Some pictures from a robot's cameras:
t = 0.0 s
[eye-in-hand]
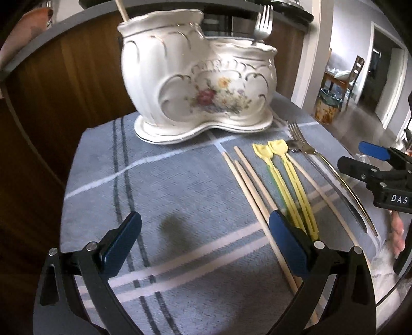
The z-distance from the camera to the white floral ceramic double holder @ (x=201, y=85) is 13 cm.
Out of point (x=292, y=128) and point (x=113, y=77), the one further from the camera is point (x=113, y=77).
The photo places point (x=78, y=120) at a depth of 39 cm.
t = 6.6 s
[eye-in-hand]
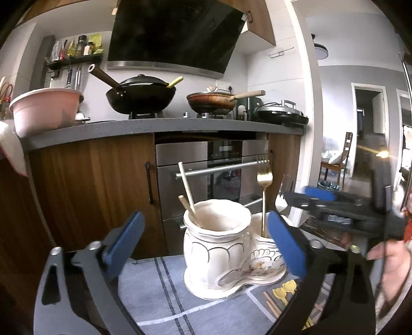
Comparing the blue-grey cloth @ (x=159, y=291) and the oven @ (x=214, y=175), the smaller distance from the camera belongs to the blue-grey cloth.
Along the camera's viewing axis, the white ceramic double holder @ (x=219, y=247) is 16 cm out.
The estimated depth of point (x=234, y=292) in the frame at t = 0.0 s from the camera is 9 cm.
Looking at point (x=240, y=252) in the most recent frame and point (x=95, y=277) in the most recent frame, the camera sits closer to point (x=95, y=277) in the most recent frame.
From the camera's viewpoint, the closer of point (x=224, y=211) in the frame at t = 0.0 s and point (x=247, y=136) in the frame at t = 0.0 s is point (x=224, y=211) in the frame at t = 0.0 s.
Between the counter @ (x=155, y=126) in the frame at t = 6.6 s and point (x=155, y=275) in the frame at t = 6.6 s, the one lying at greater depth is the counter @ (x=155, y=126) in the frame at t = 6.6 s.
